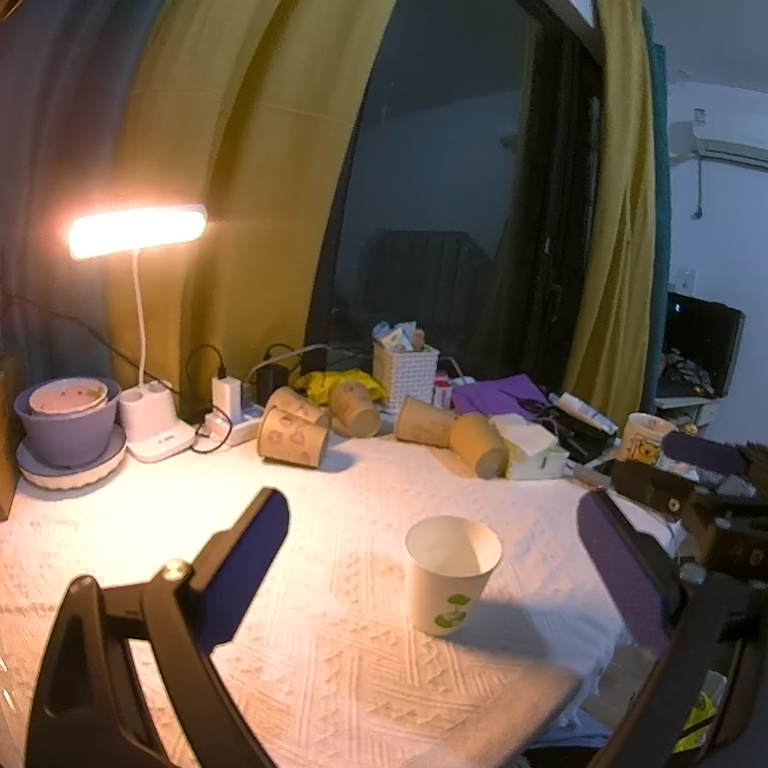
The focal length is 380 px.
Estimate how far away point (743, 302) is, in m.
1.46
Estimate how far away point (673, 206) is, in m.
1.69
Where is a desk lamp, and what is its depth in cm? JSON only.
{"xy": [156, 435], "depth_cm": 43.0}
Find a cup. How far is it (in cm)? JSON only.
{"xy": [451, 556], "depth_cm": 28.4}
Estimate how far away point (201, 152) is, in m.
0.35
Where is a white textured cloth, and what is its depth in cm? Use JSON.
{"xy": [352, 700], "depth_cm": 18.5}
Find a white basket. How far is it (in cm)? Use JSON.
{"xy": [403, 374], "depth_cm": 68.0}
